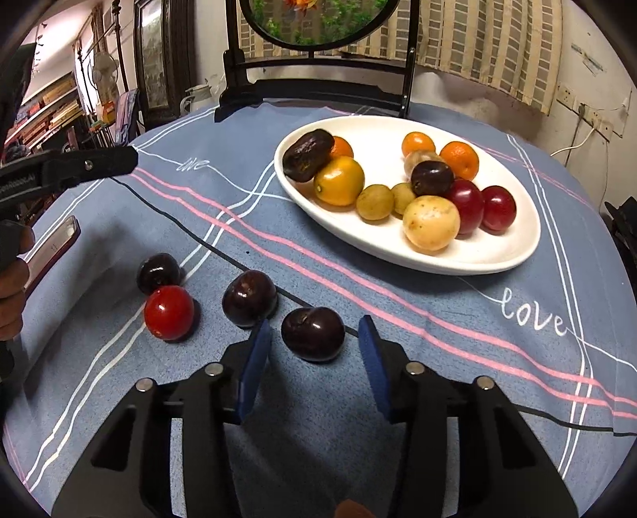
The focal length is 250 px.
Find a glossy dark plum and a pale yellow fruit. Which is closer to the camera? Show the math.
Glossy dark plum: at (313, 333), depth ~ 10.5 cm
Pale yellow fruit: at (430, 220), depth ~ 13.6 cm
Comparison: 10.5 < 13.6
Closer to the camera: glossy dark plum
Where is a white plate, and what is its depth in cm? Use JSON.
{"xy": [374, 137], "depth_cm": 26.8}
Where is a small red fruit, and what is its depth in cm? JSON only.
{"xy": [169, 310], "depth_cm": 11.4}
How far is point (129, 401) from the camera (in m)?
0.052
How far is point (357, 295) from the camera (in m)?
0.143
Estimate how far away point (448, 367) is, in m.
0.110
